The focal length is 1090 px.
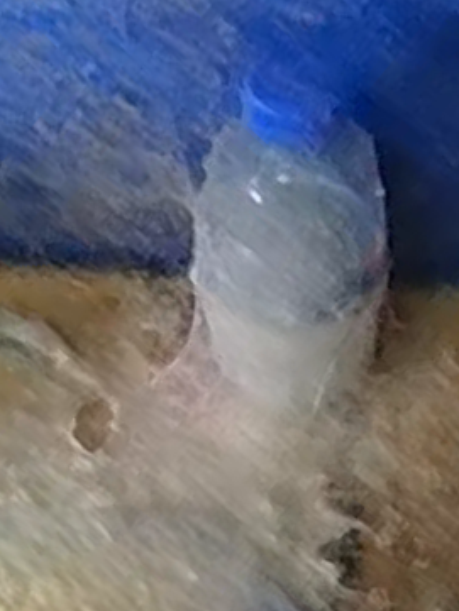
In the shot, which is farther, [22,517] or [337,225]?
[22,517]

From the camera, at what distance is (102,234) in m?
0.620

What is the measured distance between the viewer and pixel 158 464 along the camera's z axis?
0.531m

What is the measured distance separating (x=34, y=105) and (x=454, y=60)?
20.5 centimetres

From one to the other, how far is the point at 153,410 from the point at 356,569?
138mm

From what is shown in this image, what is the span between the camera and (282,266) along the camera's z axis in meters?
0.470

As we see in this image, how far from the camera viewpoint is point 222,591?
476 millimetres

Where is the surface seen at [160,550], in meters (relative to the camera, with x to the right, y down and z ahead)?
(-0.032, 0.113, 0.493)

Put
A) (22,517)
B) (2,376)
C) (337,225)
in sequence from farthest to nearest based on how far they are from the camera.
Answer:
(2,376)
(22,517)
(337,225)

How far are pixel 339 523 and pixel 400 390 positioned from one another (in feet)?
0.277

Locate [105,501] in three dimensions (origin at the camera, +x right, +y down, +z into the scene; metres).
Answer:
(-0.059, 0.094, 0.517)

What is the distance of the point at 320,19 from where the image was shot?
502 millimetres

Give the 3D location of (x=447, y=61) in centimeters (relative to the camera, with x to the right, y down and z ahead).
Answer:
(9.8, -10.8, 50.6)

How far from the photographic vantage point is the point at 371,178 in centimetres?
46.9

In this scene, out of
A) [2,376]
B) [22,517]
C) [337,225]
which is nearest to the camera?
[337,225]

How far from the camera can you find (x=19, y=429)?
21.83 inches

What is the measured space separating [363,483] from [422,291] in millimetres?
127

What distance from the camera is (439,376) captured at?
553 mm

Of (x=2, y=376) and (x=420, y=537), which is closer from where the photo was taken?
(x=420, y=537)

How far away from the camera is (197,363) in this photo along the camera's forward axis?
55.9cm

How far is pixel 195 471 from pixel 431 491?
0.113m

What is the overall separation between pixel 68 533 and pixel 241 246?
0.157 metres

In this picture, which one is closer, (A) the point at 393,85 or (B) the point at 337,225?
(B) the point at 337,225
